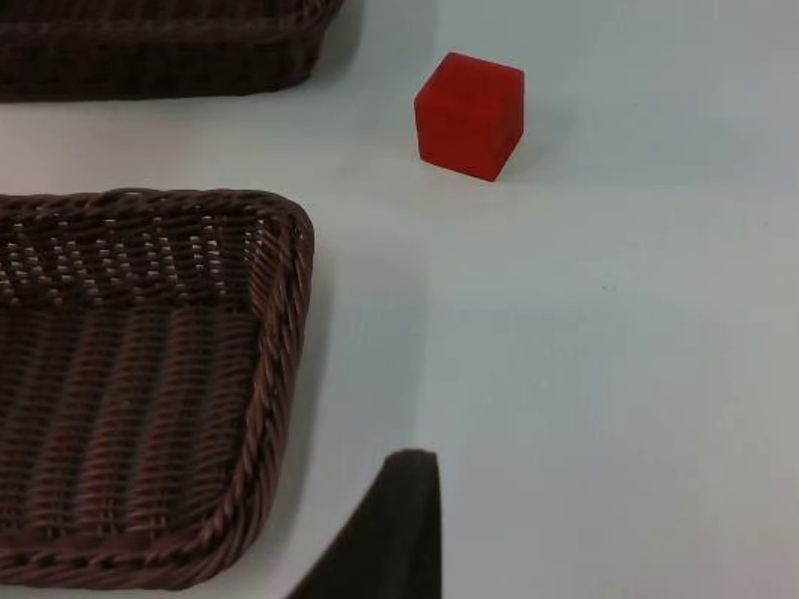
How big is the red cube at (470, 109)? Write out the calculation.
Real size ≈ 6.5 cm
Edges: (454, 170), (483, 61)
Size in the image = sqrt((483 - 454)^2 + (170 - 61)^2) = 113 px
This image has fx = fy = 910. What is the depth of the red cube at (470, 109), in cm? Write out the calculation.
Depth = focal length * real size / size in the image = 910 * 6.5 / 113 = 52.3 cm
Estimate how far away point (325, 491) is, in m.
0.416
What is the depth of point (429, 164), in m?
0.553
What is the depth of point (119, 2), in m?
0.646
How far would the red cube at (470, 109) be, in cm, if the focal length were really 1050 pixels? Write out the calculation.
Depth = focal length * real size / size in the image = 1050 * 6.5 / 113 = 60.4 cm
